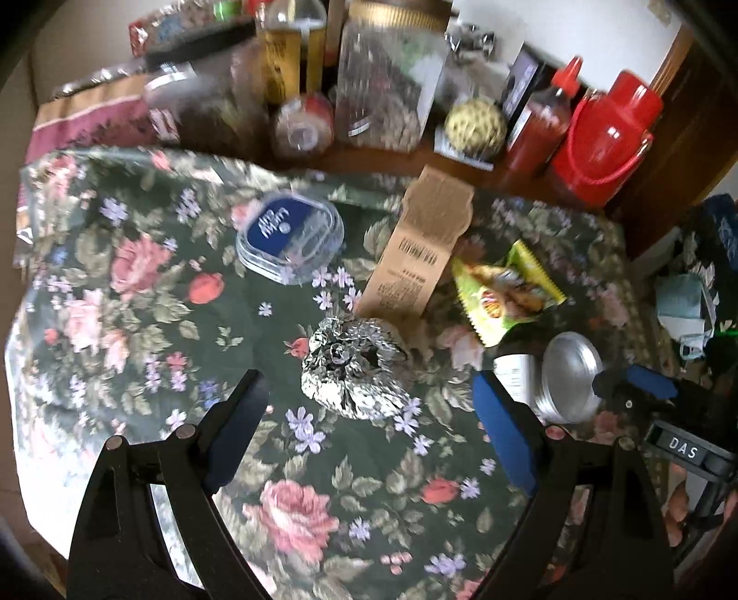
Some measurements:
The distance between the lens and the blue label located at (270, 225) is 191 mm.
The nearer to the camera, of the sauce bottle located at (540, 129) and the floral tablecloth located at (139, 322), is the floral tablecloth.
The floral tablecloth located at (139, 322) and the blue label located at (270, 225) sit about 127 mm from each other.
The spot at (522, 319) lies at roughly 164 mm from the camera.
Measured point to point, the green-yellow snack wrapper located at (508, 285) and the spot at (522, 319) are 30 mm apart.
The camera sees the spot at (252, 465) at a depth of 136 mm.
